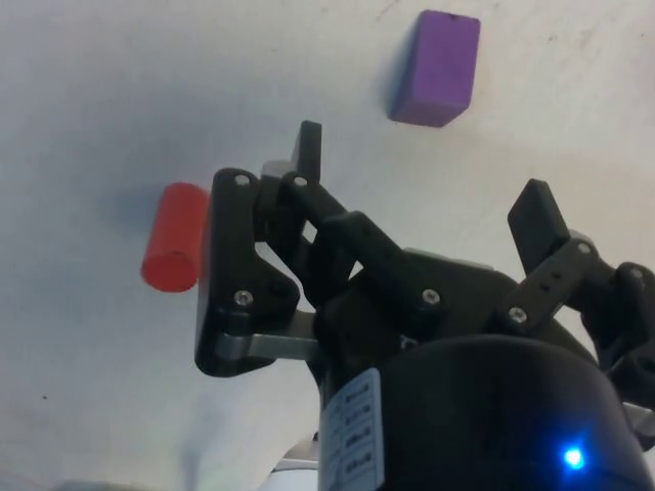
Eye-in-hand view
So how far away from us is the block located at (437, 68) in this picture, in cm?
28.8cm
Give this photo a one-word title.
Gripper
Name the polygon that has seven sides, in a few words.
A heptagon
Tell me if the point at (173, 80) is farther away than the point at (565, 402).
yes
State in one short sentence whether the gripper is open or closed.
The gripper is open.
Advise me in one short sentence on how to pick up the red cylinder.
Grip it gently across its curved sides so it doesn't roll away.
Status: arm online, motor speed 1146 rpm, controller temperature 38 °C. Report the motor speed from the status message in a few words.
1146 rpm
